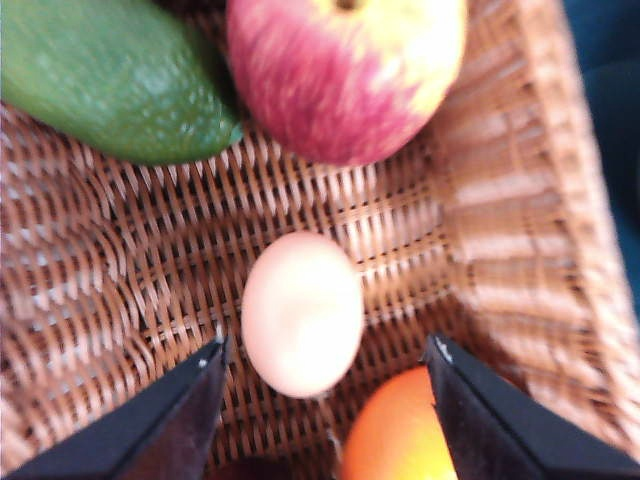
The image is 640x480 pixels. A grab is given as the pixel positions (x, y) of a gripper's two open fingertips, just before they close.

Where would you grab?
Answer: [[217, 303], [381, 307]]

